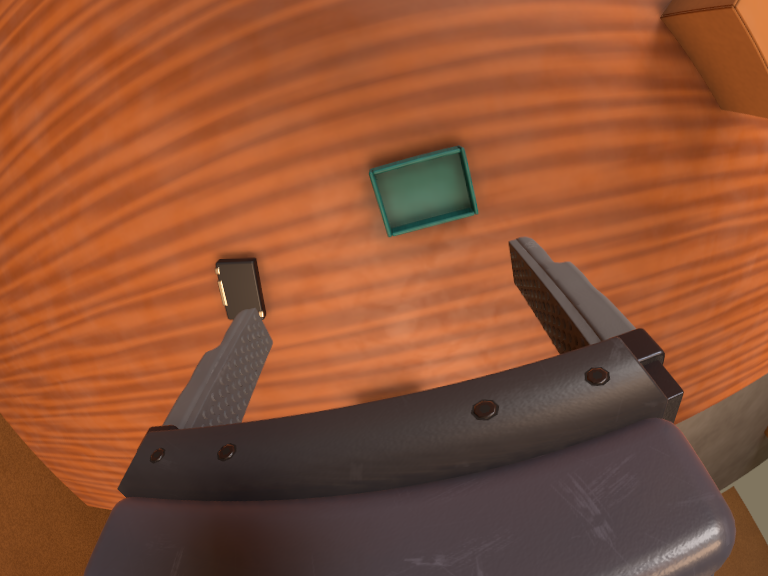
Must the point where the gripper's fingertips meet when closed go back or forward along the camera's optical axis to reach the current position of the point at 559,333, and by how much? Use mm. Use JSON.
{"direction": "back", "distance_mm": 53}

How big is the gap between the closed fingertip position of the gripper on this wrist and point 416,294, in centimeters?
15.2

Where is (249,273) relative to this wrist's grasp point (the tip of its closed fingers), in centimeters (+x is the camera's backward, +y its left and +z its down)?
(-12.8, 10.7, -1.5)

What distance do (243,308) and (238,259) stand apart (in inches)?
1.69

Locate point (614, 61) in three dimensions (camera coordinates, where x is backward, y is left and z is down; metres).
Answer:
(-0.213, -0.179, -0.176)

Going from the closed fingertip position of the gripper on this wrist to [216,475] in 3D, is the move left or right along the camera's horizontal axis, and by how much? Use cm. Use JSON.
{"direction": "left", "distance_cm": 3.1}

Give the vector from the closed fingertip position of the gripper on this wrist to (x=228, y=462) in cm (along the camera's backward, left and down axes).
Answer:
(9.4, 2.9, 3.1)

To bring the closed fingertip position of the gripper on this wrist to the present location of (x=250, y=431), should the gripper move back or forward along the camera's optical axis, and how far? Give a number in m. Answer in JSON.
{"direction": "back", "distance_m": 0.087}

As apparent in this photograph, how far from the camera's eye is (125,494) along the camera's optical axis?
6.0cm

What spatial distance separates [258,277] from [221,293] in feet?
0.12

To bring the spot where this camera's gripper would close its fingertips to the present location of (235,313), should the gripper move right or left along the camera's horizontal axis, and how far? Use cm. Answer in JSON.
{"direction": "left", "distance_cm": 12.7}

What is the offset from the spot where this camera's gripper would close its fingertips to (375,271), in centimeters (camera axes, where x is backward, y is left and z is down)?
(-14.0, 0.6, -1.6)

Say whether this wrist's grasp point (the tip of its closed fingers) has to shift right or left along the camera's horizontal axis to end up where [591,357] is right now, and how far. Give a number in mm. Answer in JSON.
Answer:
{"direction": "right", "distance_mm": 39}

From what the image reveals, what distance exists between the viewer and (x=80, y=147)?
0.24 metres

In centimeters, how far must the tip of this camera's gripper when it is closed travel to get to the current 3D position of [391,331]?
17.0

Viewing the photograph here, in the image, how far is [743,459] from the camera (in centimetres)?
205.7

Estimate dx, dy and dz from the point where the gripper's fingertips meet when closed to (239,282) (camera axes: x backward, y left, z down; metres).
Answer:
(-0.132, 0.117, -0.008)

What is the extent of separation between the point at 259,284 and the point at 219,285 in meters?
0.04

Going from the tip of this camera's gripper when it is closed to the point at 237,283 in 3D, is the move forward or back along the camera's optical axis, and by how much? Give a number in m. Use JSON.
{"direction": "forward", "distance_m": 0.133}

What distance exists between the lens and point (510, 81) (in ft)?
0.74
